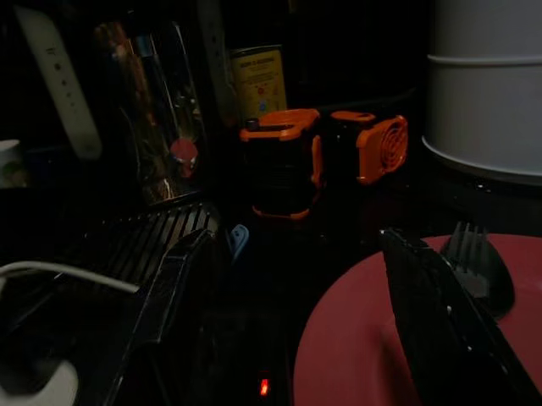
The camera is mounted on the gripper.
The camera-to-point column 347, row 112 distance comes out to 38 cm.
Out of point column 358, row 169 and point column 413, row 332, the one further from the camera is point column 358, row 169.
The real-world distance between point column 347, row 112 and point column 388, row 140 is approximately 6 cm.
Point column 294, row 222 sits 32 cm from the camera.
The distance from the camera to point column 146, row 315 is 7 cm.
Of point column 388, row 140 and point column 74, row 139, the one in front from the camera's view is point column 74, row 139.
